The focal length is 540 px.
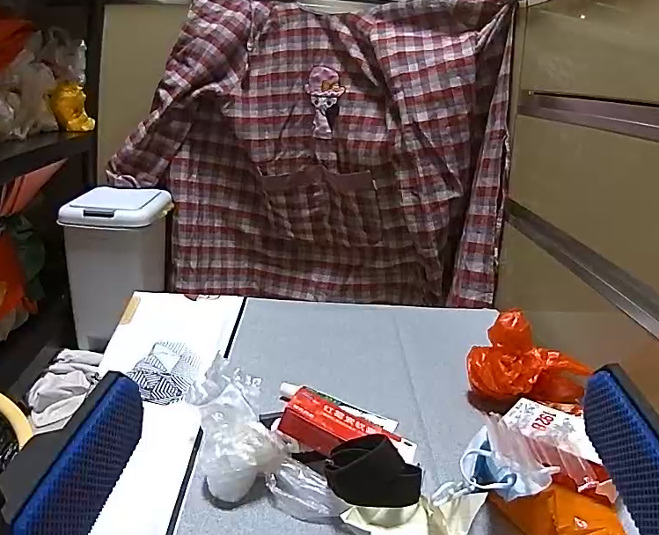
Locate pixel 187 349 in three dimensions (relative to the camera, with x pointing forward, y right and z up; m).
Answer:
(0.572, -0.154, -0.090)

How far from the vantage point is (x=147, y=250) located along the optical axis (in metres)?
1.03

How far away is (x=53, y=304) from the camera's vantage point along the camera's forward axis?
107.9 centimetres

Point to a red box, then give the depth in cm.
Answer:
(337, 421), 40.8 cm

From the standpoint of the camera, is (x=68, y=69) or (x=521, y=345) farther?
(x=68, y=69)

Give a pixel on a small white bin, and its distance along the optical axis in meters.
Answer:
(113, 258), 0.987 meters

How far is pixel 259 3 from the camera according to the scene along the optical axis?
42.12 inches

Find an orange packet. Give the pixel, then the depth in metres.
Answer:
(574, 526), 0.313 metres

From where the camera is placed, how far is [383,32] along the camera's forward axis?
0.95m

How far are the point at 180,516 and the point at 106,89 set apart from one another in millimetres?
1027

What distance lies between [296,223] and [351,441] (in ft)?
2.72

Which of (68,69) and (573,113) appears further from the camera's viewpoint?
(68,69)

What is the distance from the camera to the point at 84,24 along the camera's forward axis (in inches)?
41.01

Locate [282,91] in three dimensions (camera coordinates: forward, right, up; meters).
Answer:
(1.116, -0.103, 0.376)

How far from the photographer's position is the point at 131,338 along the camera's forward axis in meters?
0.57

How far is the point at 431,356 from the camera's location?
61.1 cm

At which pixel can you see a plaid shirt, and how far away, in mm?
[328, 143], 1093 mm

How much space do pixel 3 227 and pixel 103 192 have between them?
248mm

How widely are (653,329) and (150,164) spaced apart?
1024mm

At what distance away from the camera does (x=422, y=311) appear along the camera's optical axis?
2.410ft

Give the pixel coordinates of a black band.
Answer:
(372, 473)

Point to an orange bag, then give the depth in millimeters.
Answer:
[517,359], 490 millimeters

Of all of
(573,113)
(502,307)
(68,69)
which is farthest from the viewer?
(68,69)
